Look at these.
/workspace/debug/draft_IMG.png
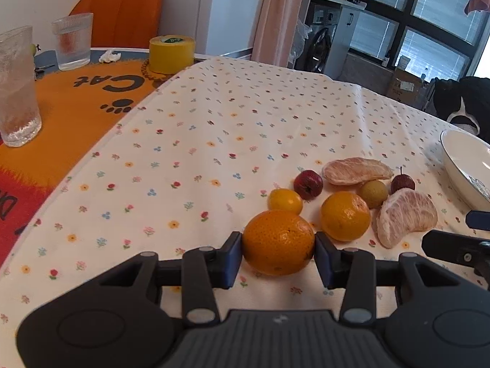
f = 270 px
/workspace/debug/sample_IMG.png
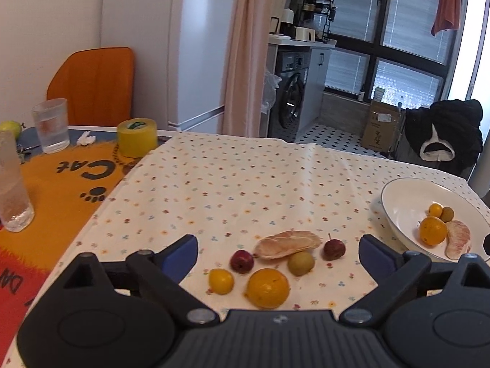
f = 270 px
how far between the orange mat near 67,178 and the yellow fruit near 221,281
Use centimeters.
approx 34.1 centimeters
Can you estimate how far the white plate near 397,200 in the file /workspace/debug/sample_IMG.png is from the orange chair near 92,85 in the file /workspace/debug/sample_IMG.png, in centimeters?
~112.8 centimeters
